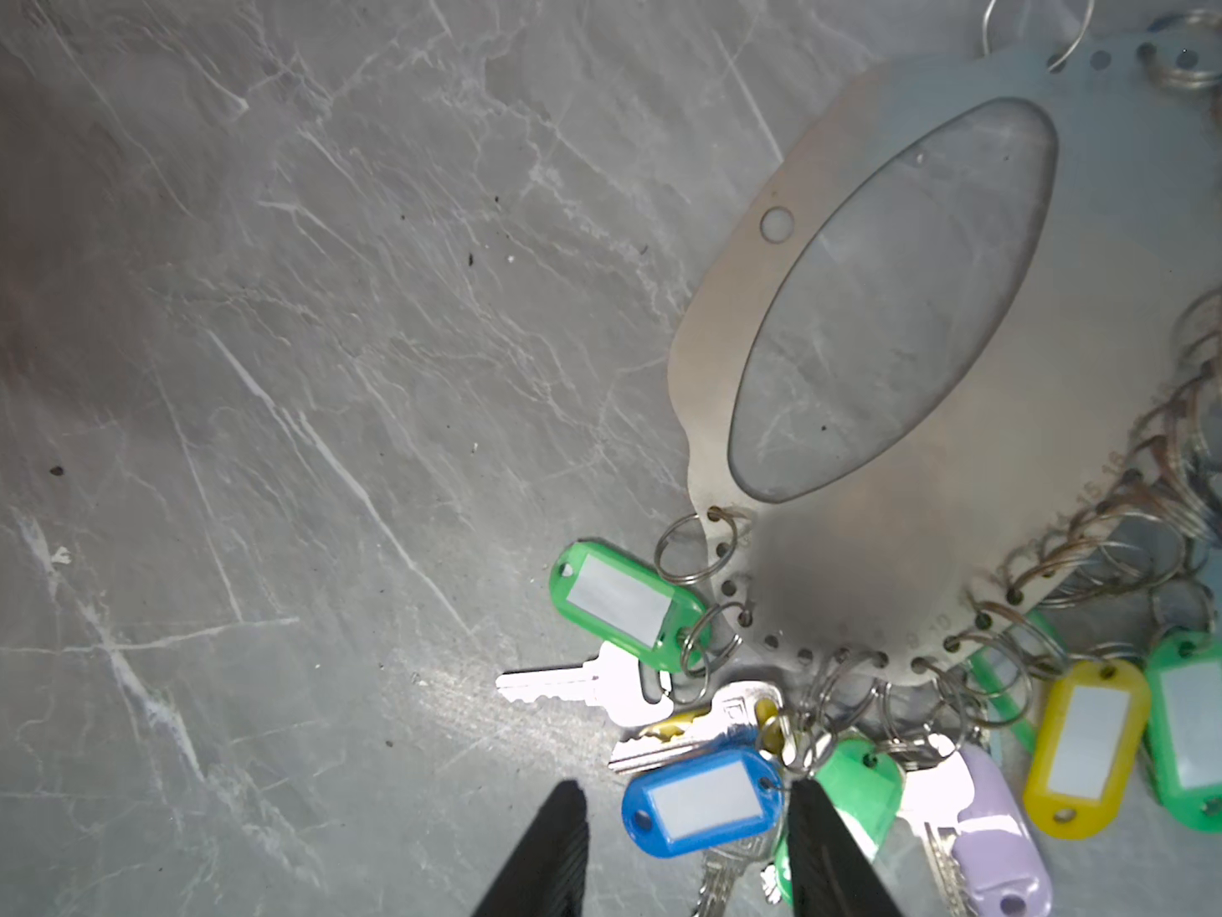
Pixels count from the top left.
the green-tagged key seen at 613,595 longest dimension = 0.042 m
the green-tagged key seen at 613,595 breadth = 0.023 m
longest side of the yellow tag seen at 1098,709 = 0.046 m
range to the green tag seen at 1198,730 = 0.139 m
